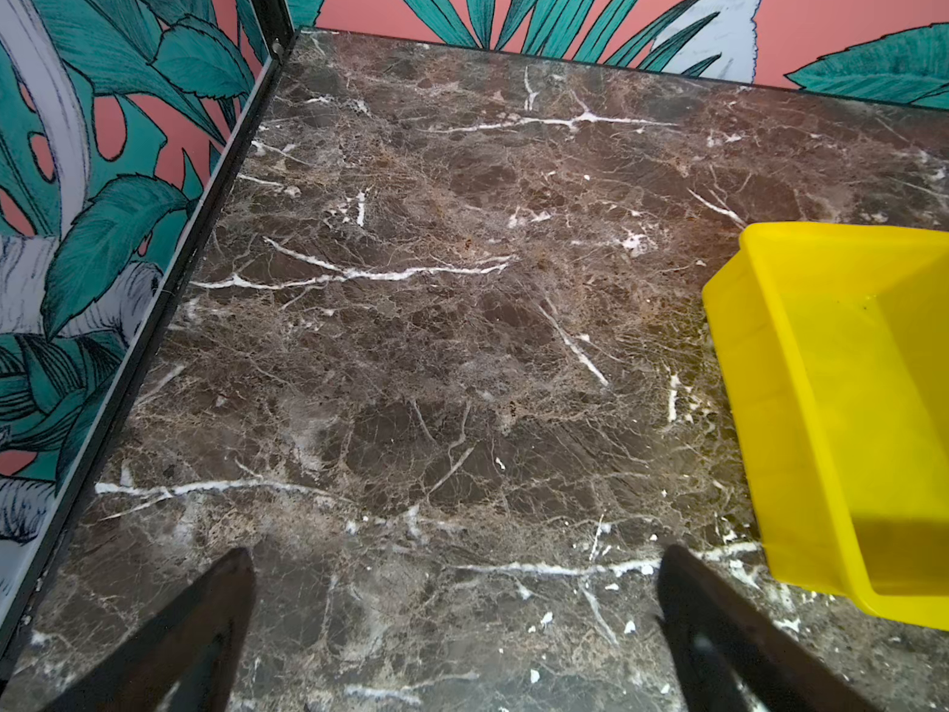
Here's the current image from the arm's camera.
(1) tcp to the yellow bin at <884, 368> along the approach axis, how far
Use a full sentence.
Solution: Along where the gripper points, the separation between its tips and the yellow bin at <884, 368> is 23.2 cm.
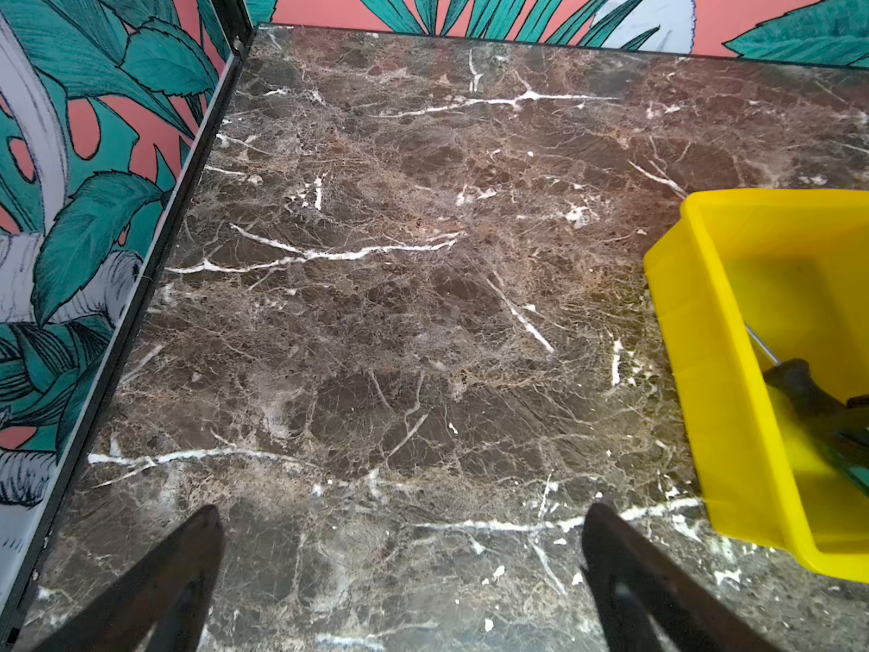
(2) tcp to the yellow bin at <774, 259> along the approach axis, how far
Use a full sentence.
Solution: Along where the gripper points, the separation between its tips and the yellow bin at <774, 259> is 26.1 cm.
